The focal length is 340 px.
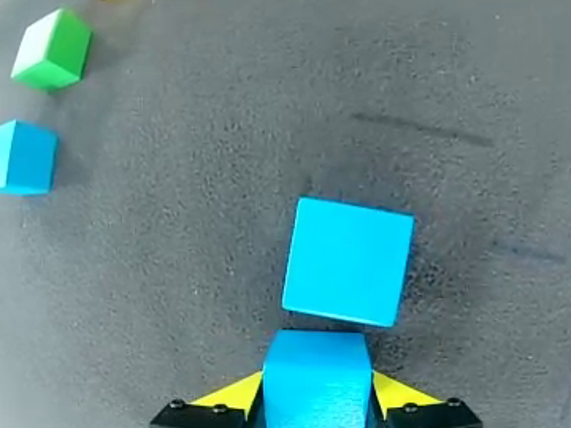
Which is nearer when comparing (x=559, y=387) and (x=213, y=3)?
(x=559, y=387)

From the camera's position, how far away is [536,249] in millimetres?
96

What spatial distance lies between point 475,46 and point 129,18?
159mm

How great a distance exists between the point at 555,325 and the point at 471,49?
113mm

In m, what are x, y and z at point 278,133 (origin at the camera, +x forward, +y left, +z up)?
(0.117, 0.003, 0.028)

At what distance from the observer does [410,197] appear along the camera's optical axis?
0.11 m

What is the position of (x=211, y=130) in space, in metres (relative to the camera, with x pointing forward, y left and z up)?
(0.122, 0.028, 0.031)

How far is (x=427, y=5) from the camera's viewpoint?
109 millimetres

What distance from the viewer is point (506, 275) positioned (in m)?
0.10

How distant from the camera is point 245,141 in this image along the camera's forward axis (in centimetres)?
11.9

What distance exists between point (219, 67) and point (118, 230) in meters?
0.08

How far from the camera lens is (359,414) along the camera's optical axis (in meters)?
0.08

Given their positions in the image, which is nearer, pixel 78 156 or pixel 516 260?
pixel 516 260

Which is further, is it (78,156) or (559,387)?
(78,156)

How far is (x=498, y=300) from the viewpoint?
0.10 meters

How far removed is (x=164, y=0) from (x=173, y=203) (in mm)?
103

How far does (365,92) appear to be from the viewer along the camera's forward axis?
11.2 centimetres

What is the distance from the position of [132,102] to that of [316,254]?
4.19 inches

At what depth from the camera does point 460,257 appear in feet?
0.34

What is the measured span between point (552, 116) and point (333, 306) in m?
0.11

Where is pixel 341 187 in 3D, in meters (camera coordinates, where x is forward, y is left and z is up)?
(0.112, -0.019, 0.009)
